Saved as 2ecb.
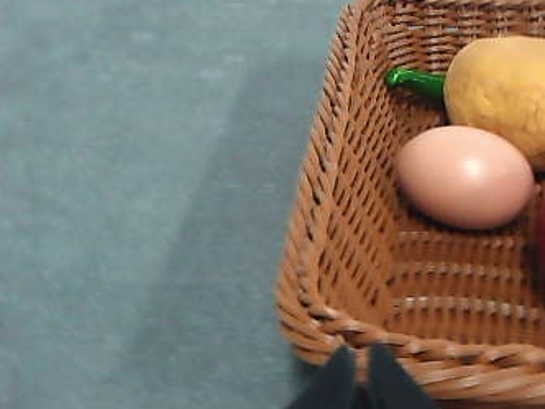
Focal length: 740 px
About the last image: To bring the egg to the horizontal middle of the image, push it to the left.
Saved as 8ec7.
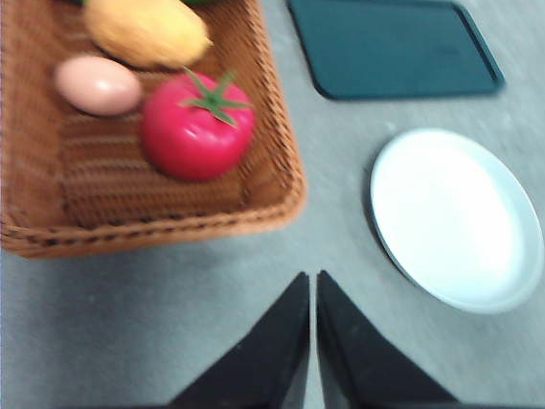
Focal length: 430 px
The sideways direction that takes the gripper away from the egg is right.
